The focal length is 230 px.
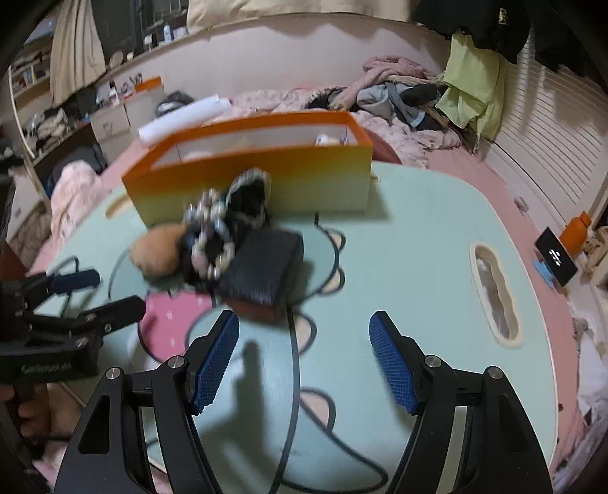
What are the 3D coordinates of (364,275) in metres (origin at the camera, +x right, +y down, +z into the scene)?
(0.043, 0.015, 0.160)

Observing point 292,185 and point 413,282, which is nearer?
point 413,282

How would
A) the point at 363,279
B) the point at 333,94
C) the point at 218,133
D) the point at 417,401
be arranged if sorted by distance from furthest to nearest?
the point at 333,94 > the point at 218,133 > the point at 363,279 > the point at 417,401

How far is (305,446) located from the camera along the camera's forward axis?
0.287 ft

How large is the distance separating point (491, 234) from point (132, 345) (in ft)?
1.090

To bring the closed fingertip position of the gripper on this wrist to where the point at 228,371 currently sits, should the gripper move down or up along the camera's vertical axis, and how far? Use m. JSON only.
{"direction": "down", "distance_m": 0.030}

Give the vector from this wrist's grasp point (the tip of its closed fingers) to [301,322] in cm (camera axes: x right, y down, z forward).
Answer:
(-0.2, 0.5, 0.9)

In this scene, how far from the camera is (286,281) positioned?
133 millimetres

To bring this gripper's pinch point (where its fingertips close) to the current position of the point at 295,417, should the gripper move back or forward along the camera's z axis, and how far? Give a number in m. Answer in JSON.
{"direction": "back", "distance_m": 0.030}

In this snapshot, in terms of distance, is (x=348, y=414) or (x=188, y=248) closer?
(x=348, y=414)

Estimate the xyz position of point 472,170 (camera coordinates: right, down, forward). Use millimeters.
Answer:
(633, -313, 660)

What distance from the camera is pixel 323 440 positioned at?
8.9 cm

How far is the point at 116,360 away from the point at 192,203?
5.96 inches

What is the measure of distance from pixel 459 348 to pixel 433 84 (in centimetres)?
101.0

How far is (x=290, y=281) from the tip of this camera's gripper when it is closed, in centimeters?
2.4

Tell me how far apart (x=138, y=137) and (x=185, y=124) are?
1.372 ft

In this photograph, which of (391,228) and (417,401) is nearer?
(417,401)

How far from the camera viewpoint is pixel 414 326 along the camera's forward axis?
13.0cm

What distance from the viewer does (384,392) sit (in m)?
0.105

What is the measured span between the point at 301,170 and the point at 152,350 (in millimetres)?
172

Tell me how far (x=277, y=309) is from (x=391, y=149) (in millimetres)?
321

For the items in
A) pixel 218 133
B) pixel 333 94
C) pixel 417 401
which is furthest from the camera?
pixel 333 94

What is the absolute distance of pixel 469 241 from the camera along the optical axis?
17.8 centimetres

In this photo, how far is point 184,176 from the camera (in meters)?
0.174

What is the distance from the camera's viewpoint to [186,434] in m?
0.043

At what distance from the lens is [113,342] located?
125 mm

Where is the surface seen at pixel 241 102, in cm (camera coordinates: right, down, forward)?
(-31.4, -78.5, 99.4)
